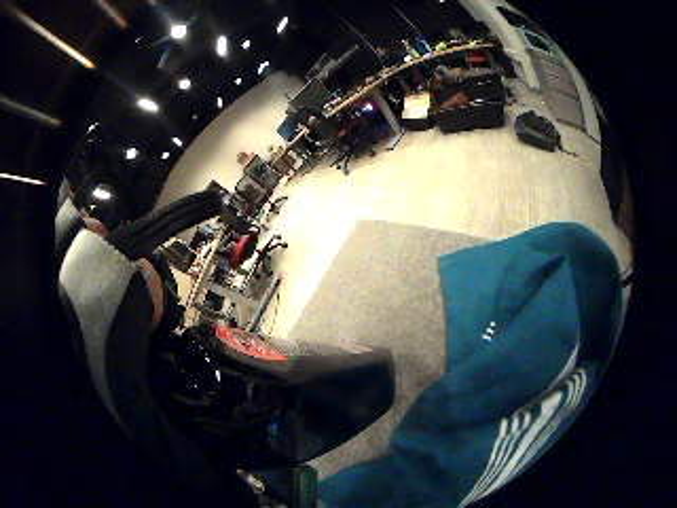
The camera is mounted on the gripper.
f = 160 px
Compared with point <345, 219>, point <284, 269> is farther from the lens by 27 centimeters.
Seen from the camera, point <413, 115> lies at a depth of 119 centimeters.
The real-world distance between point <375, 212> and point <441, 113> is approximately 101 centimeters.
